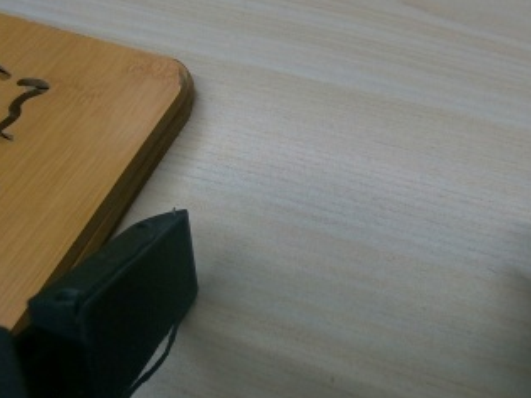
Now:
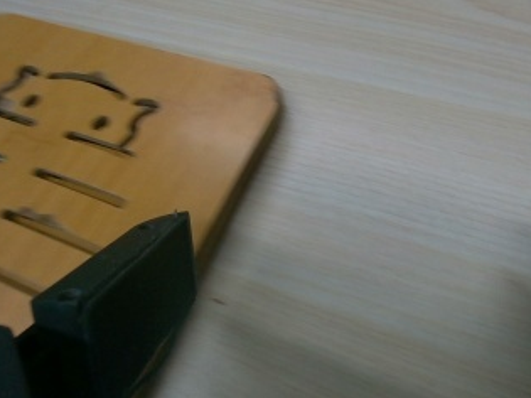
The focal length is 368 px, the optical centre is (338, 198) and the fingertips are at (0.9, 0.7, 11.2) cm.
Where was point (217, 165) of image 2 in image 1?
[111, 151]
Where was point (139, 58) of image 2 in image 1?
[30, 35]
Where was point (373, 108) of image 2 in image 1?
[289, 96]
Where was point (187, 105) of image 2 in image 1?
[82, 87]
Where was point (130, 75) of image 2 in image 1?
[18, 53]
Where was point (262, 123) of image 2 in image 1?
[166, 109]
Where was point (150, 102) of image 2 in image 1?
[38, 82]
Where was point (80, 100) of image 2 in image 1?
out of view
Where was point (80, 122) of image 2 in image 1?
out of view
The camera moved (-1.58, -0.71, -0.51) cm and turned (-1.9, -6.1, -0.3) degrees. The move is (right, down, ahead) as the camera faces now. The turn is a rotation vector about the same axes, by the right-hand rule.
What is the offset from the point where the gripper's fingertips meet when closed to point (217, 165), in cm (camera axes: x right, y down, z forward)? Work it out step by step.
Same point in image 1: (111, 151)
Lens distortion: small
With the camera's turn undone = (111, 151) rotated by (1.9, 6.1, 0.3) degrees = (161, 141)
Disparity in x = 161 - 217 = -56 px
Pixels from centre = 161 - 338 = -177 px
Depth = (focal length × move right - pixels from centre × move ahead) / disparity = (368 × (-1.58) - (-177) × (-0.51)) / (-56) = (-581.44 - 90.27) / (-56) = -671.71 / (-56) = 12.0 cm
Right of the camera = (x - centre x) × depth / focal length = (217 - 338) × 12.0 / 368 = -3.9 cm
Down from the camera = (y - centre y) × depth / focal length = (165 - 198) × 12.0 / 368 = -1.1 cm
Offset = (right, down, depth) - fingertips = (-3.9, -1.1, 12.0) - (0.9, 0.7, 11.2) = (-4.8, -1.8, 0.8) cm
Is that point where the fingertips would close? maybe
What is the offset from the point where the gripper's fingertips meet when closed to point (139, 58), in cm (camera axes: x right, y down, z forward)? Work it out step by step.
Same point in image 1: (30, 35)
Lens distortion: small
With the camera's turn undone = (30, 35) rotated by (1.9, 6.1, 0.3) degrees = (88, 32)
Disparity in x = 88 - 139 = -51 px
Pixels from centre = 88 - 338 = -250 px
Depth = (focal length × move right - pixels from centre × move ahead) / disparity = (368 × (-1.58) - (-250) × (-0.51)) / (-51) = (-581.44 - 127.5) / (-51) = -708.94 / (-51) = 13.9 cm
Right of the camera = (x - centre x) × depth / focal length = (139 - 338) × 13.9 / 368 = -7.5 cm
Down from the camera = (y - centre y) × depth / focal length = (58 - 198) × 13.9 / 368 = -5.3 cm
Offset = (right, down, depth) - fingertips = (-7.5, -5.3, 13.9) - (0.9, 0.7, 11.2) = (-8.4, -6.0, 2.7) cm
Is that point where the fingertips would close? no
